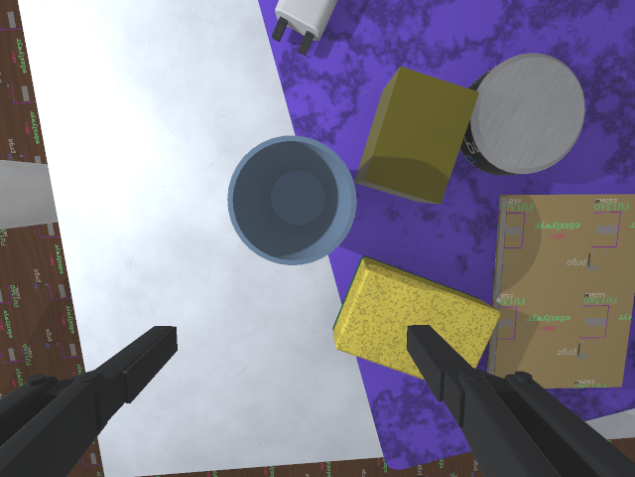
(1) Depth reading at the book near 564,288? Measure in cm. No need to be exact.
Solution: 29
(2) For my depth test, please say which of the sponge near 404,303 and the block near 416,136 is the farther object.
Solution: sponge
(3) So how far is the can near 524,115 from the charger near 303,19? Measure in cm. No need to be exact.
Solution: 17
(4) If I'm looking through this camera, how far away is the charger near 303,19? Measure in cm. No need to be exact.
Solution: 24
